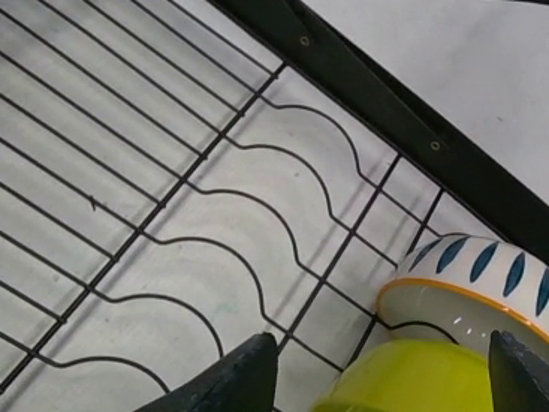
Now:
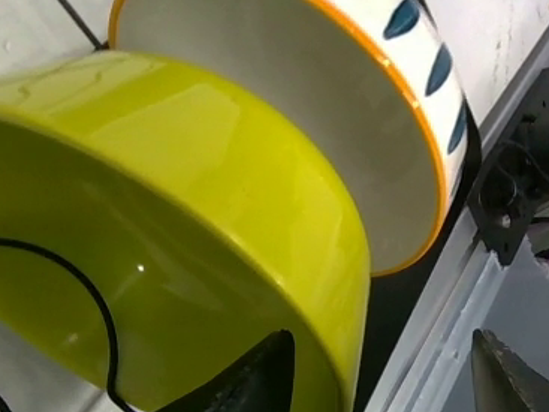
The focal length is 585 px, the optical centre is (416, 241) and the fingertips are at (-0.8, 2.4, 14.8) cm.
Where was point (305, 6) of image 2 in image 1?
[461, 296]
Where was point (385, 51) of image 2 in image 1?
[504, 304]
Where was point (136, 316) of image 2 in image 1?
out of view
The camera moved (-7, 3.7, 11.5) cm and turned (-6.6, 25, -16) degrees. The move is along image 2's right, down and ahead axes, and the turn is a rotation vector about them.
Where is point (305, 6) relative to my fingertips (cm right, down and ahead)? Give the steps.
Match in image 1: (461, 296)
Lens distortion: small
Without the rotation = (461, 296) rotated by (6.6, -25, 16) degrees = (191, 203)
Parallax in y = 203 − 6 = 197 px
Pixels from centre = 203 − 241 = -38 px
Depth = (focal length × move down − pixels from centre × move ahead) / parallax = (585 × 3.7 − (-38) × 11.5) / 197 = (2164.5 − (-437)) / 197 = 2601.5 / 197 = 13.2 cm
Right of the camera = (x − centre x) × depth / focal length = (305 − 416) × 13.2 / 585 = -2.5 cm
Down from the camera = (y − centre y) × depth / focal length = (6 − 241) × 13.2 / 585 = -5.3 cm
Offset = (right, down, depth) − fingertips = (-2.5, -5.3, 13.2) − (-0.8, 2.4, 14.8) = (-1.7, -7.7, -1.6) cm
Between the fingers? no
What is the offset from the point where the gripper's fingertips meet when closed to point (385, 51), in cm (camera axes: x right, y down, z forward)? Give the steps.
Match in image 1: (504, 304)
Lens distortion: small
Without the rotation = (504, 304) rotated by (6.6, -25, 16) degrees = (235, 223)
Parallax in y = 223 − 51 = 172 px
Pixels from centre = 223 − 241 = -18 px
Depth = (focal length × move down − pixels from centre × move ahead) / parallax = (585 × 3.7 − (-18) × 11.5) / 172 = (2164.5 − (-207)) / 172 = 2371.5 / 172 = 13.8 cm
Right of the camera = (x − centre x) × depth / focal length = (385 − 416) × 13.8 / 585 = -0.7 cm
Down from the camera = (y − centre y) × depth / focal length = (51 − 241) × 13.8 / 585 = -4.5 cm
Offset = (right, down, depth) − fingertips = (-0.7, -4.5, 13.8) − (-0.8, 2.4, 14.8) = (0.1, -6.9, -1.0) cm
Between the fingers? no
